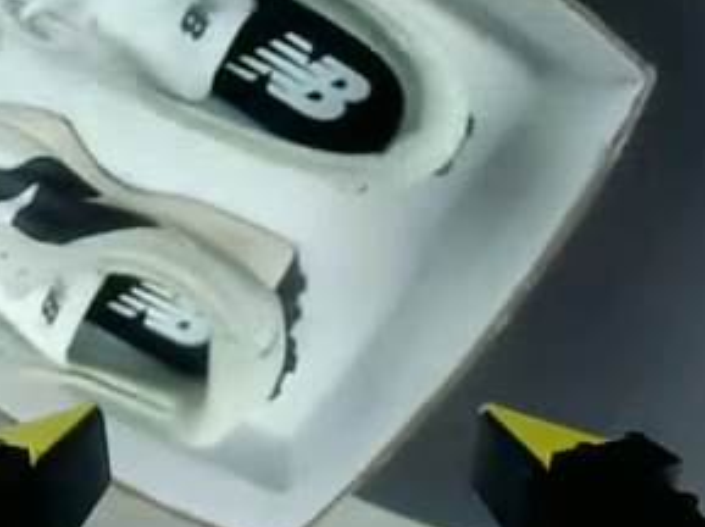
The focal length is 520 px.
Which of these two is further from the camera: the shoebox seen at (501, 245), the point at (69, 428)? The shoebox seen at (501, 245)
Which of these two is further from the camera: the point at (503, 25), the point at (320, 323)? The point at (320, 323)
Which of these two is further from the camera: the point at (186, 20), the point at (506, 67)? The point at (506, 67)
